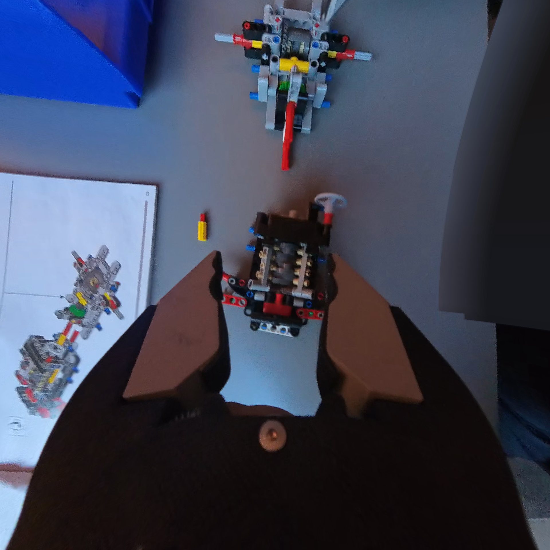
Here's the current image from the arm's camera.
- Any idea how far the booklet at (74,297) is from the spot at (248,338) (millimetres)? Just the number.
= 158
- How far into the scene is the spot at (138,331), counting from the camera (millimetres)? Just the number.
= 80
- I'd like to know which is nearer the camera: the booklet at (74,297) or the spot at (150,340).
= spot at (150,340)
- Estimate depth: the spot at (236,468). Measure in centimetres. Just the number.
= 4.5
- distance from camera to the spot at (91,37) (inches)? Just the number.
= 8.2
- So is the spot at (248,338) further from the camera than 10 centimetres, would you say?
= yes
